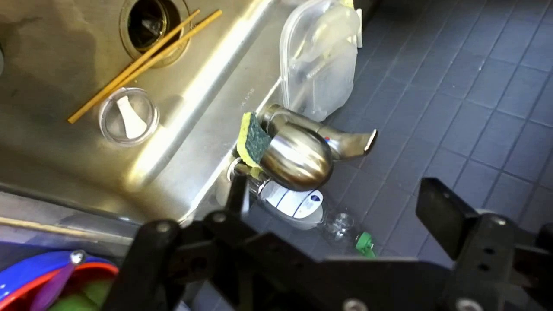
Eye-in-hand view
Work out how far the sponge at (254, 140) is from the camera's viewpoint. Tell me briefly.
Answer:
0.467 meters, roughly.
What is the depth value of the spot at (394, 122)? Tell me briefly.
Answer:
0.580 meters or so.
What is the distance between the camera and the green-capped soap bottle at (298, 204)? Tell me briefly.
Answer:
Looks like 0.525 meters.
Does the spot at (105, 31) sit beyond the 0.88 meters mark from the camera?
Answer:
no
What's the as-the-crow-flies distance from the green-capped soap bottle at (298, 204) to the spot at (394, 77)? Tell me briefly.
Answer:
Around 0.314 meters, point to point.
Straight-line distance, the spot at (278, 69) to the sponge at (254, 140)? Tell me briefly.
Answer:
About 0.134 meters, straight-line.
